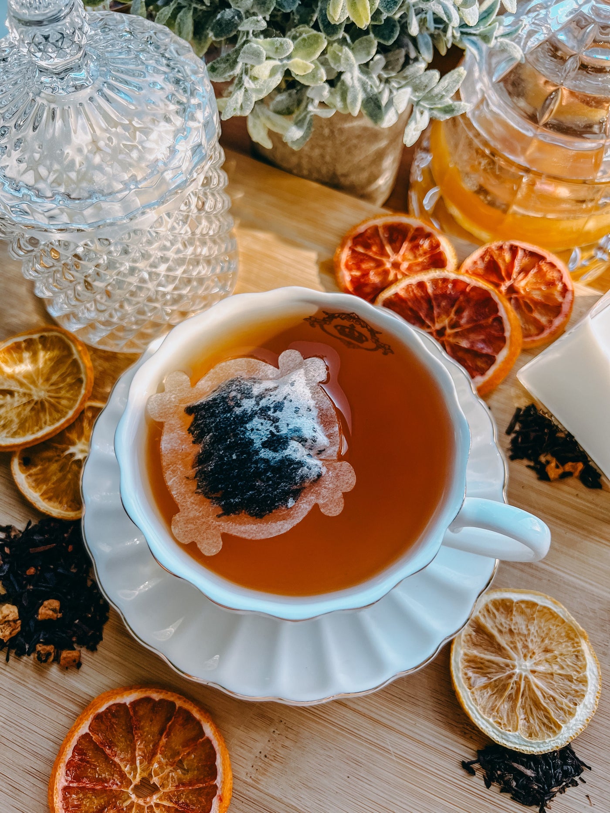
the dried orange slice located at (x=524, y=671) measured width (cm): 6.0
true width of the white teacup located at (x=443, y=525) (cm): 9.7
more distant of the dried orange slice located at (x=524, y=671) / the beige ceramic pot located at (x=345, y=154): beige ceramic pot
the floating tea bag located at (x=250, y=450) grasp width (cm): 5.7
depth to the white teacup located at (x=443, y=525) (cm): 29.6
